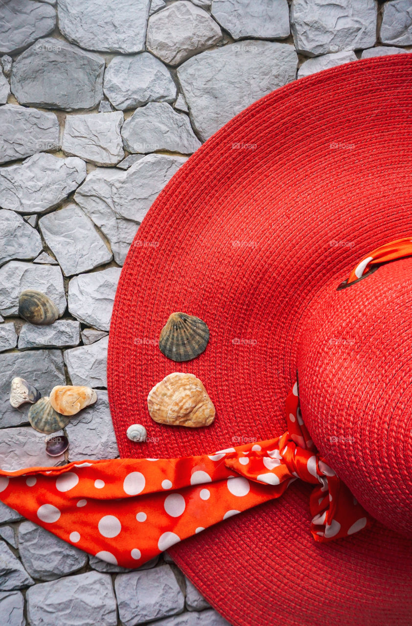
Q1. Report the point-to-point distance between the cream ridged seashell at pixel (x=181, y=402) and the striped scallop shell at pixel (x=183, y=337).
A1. 1.6 inches

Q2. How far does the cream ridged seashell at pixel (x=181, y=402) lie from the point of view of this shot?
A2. 12.7 inches

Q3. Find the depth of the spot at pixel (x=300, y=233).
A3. 12.7 inches

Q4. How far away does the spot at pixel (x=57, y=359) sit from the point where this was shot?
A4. 14.2 inches

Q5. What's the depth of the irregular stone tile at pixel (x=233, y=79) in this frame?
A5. 14.2 inches

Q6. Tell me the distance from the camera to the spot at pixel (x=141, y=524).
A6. 13.0 inches

